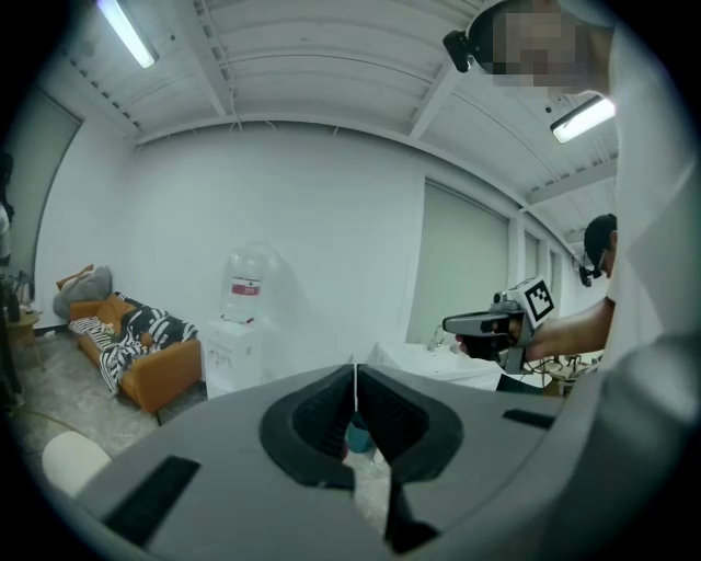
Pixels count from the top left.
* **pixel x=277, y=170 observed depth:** 4 feet
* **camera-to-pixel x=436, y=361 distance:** 4 feet
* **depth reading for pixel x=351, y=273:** 4 feet
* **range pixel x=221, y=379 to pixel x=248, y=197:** 5 feet
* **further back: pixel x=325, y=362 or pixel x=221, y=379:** Pixel x=325, y=362
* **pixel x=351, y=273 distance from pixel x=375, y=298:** 1 foot
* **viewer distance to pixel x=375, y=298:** 4 feet
